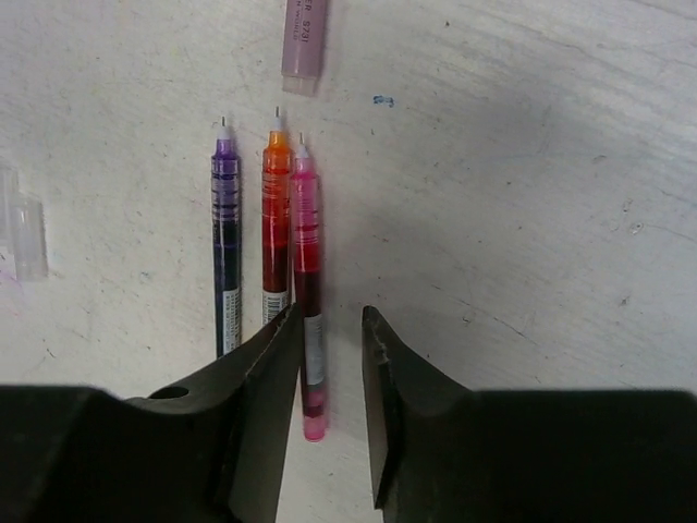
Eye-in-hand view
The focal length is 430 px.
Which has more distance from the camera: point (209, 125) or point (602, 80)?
Point (209, 125)
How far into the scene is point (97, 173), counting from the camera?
7.2 inches
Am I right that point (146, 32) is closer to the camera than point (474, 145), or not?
No
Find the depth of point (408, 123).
5.3 inches
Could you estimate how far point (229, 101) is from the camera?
5.9 inches
